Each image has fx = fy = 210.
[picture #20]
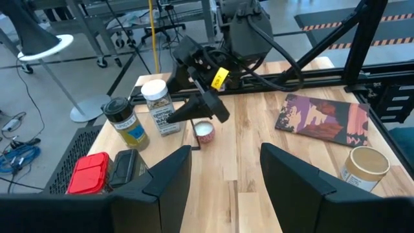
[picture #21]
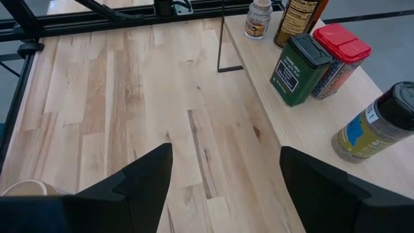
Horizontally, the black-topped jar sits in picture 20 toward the left.
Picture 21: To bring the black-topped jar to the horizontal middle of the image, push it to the left.
